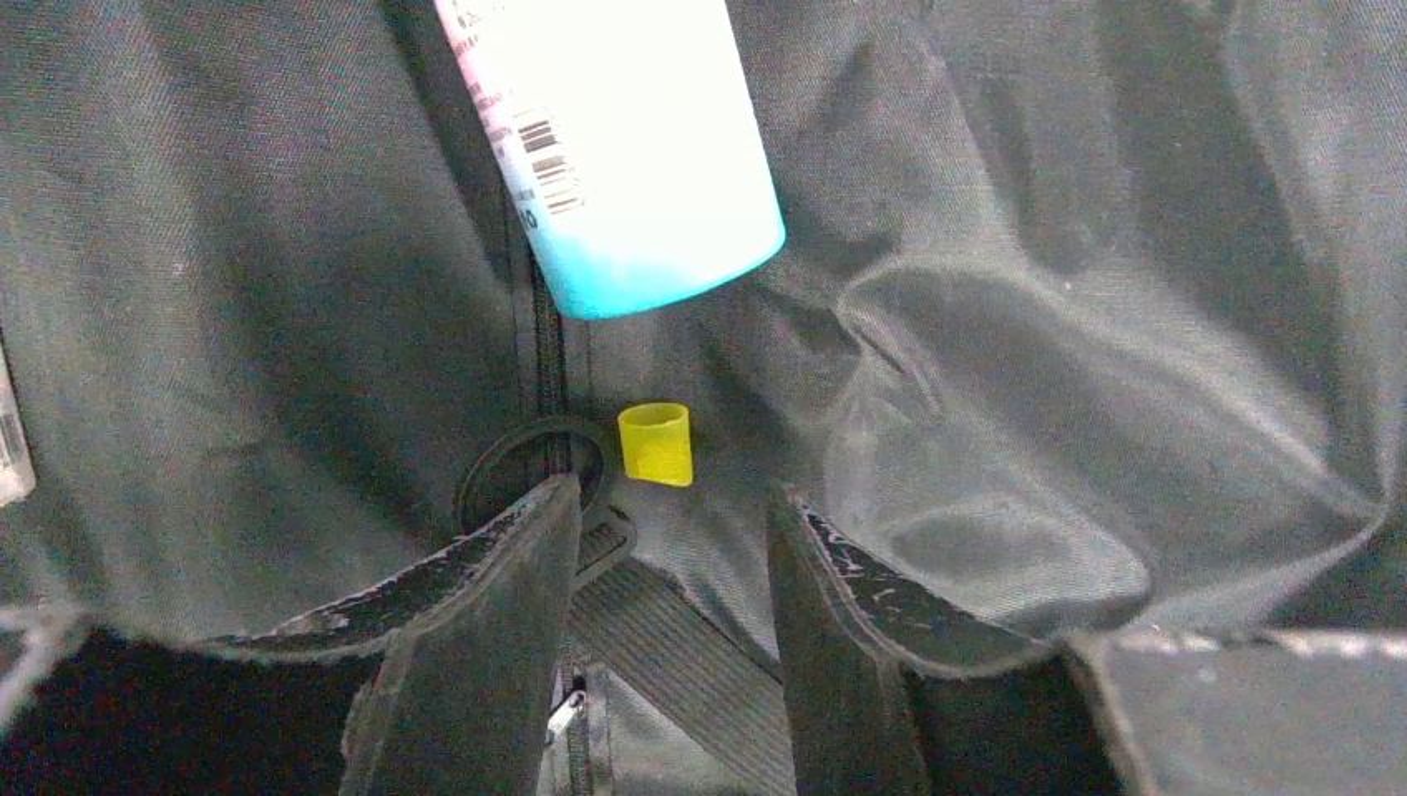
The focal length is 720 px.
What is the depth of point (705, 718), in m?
0.17
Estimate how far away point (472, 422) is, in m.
0.15
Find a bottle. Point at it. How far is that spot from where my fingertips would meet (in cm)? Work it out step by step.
Where the fingertips would meet: at (672, 486), depth: about 14.9 cm
Bottle: at (608, 83), depth: about 10.7 cm
Ahead = object depth - fingertip depth = 10.7 - 14.9 = -4.2 cm
Right of the fingertips: about -0.8 cm
Down from the fingertips: about -6.5 cm
Total distance = sqrt(ahead^2 + right^2 + down^2) = sqrt((-4.2)^2 + (-0.8)^2 + (-6.5)^2) = 7.8 cm
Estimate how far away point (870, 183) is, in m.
0.14
